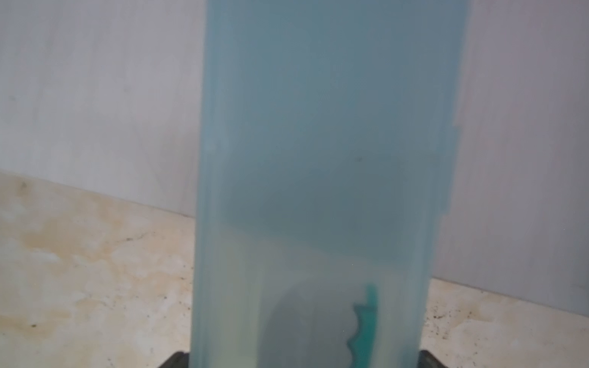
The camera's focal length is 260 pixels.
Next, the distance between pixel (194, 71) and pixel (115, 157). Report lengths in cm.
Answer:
Somewhere around 4.1 cm.
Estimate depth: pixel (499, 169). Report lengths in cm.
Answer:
9.5 cm from the camera.
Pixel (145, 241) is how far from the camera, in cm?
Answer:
Estimated at 15.9 cm.
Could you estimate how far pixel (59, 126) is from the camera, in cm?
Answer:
It's about 9.7 cm away.
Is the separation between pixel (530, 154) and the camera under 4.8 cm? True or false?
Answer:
False
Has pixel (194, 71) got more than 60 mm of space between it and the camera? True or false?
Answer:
True
